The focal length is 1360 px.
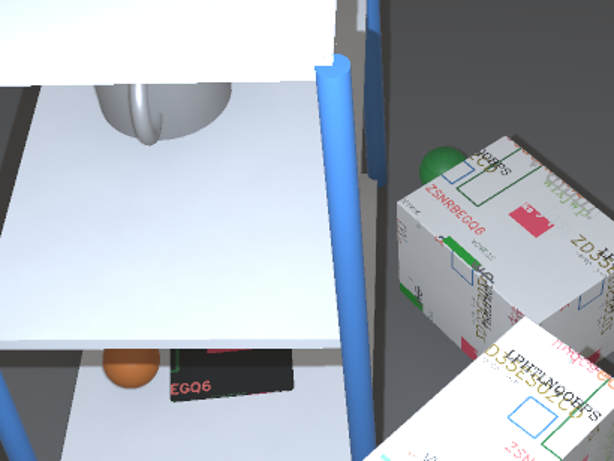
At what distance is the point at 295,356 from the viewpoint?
3.146 ft

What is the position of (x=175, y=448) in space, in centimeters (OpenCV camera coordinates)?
(-8.8, 14.6, 91.7)

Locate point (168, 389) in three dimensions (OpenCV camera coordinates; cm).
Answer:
(-9.6, 11.1, 94.9)

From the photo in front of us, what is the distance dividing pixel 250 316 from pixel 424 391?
0.241 metres

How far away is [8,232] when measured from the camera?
79.2 cm

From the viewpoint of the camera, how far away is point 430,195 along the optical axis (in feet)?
3.047

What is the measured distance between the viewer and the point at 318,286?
749mm

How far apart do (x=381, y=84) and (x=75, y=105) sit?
0.242 meters

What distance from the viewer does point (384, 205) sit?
1.058 m

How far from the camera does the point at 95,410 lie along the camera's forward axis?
942 mm

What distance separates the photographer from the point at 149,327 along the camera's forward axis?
2.425 feet

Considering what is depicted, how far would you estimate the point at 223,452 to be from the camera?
35.90 inches

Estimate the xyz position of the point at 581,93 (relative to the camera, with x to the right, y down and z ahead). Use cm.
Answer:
(22.9, -11.4, 112.4)

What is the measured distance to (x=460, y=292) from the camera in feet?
3.005
